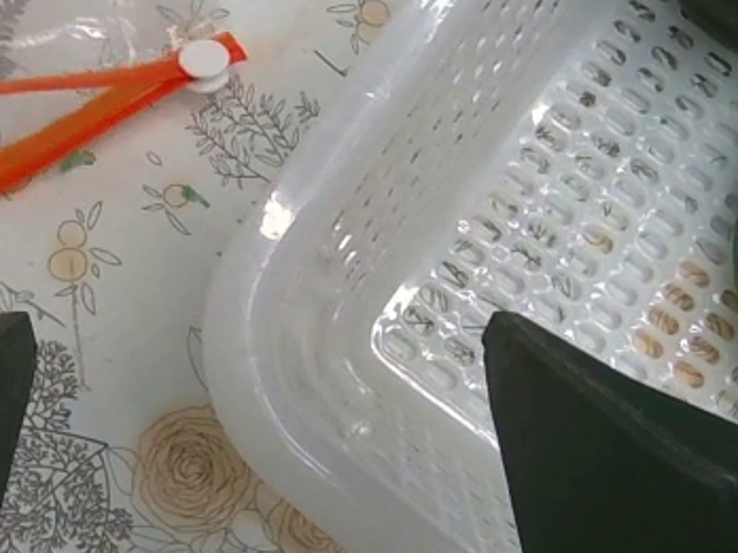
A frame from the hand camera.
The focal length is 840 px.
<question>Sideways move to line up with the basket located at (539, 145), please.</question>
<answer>9.3 centimeters right.</answer>
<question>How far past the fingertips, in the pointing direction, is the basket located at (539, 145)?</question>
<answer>Something like 11.9 centimeters.</answer>
